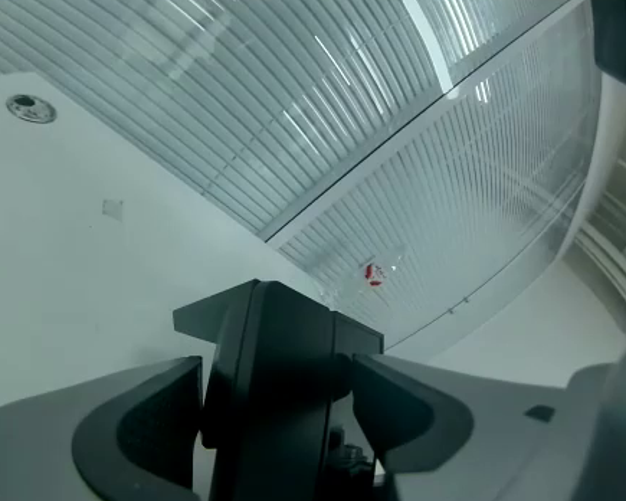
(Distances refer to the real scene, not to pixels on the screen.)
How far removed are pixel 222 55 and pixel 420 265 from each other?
769 millimetres

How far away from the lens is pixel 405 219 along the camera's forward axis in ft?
1.840

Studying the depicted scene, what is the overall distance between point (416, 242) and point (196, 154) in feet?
2.012

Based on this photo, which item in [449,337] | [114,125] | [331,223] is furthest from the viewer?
[449,337]

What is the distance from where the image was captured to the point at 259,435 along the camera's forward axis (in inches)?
2.84

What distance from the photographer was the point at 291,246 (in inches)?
19.47

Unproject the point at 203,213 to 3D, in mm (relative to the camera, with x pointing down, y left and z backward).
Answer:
(-57, 163, -297)

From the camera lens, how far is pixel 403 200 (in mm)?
519

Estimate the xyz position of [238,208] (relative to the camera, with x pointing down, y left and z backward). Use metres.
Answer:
(-0.084, 0.144, -0.400)

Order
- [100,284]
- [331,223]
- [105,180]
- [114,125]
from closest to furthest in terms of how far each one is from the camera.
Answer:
[100,284], [105,180], [114,125], [331,223]

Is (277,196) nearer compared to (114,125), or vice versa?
(114,125)

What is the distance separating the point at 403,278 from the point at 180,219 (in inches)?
27.77

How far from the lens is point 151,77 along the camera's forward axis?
20.9cm

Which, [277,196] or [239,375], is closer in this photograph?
[239,375]

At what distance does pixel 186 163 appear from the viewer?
311 mm

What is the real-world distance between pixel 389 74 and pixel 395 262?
373 millimetres

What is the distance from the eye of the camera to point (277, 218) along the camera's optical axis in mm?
439

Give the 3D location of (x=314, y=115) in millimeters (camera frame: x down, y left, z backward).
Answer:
(-232, -9, -343)

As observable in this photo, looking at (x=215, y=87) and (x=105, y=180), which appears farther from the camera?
(x=215, y=87)

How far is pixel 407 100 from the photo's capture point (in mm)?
372

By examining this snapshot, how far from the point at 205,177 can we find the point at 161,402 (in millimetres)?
363

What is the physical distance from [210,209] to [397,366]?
1.072 ft

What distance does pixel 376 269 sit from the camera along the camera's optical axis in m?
0.475
